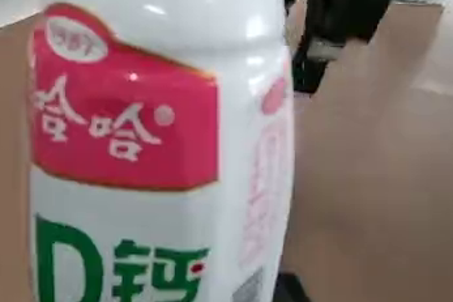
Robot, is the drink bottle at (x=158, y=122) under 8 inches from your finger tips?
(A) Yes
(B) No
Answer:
A
